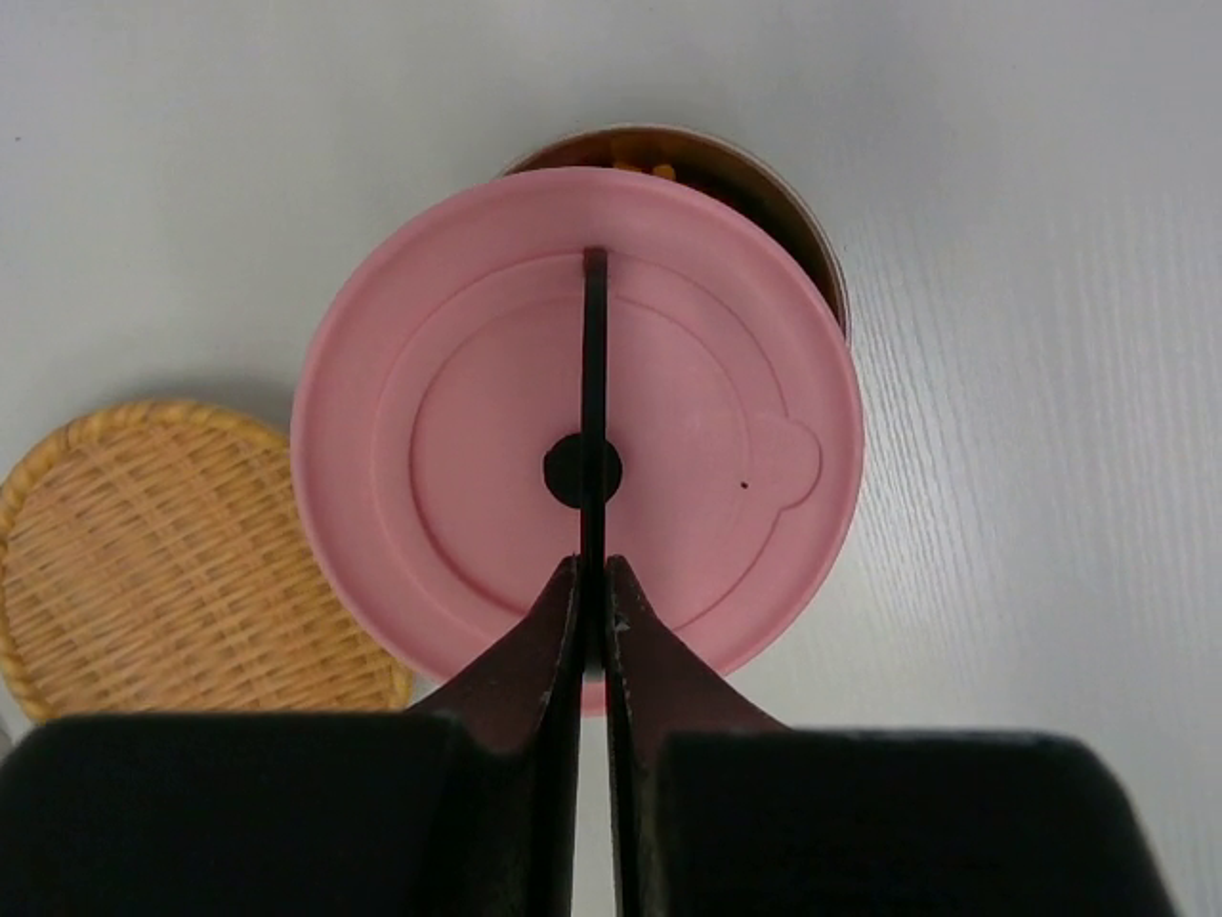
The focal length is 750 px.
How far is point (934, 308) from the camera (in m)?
0.26
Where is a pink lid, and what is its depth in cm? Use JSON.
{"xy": [440, 392], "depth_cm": 16.0}
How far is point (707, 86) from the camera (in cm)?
24.4
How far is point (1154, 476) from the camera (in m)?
0.26
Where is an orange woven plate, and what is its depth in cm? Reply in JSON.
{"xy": [163, 587], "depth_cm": 29.8}
